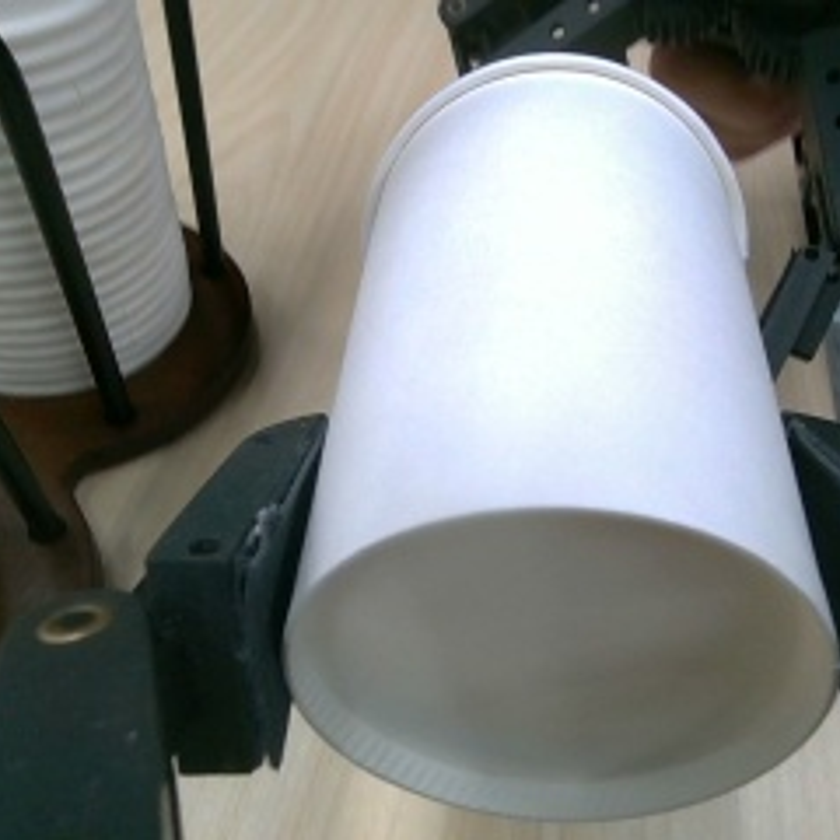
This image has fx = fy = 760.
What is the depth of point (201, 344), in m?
0.231
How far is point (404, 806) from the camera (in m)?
0.171
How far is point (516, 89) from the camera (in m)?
0.101
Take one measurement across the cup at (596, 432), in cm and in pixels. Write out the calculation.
True span: about 4.8 cm
Edges: (315, 495), (773, 394)
Span in the image = sqrt((773 - 315)^2 + (495 - 394)^2) = 469 px
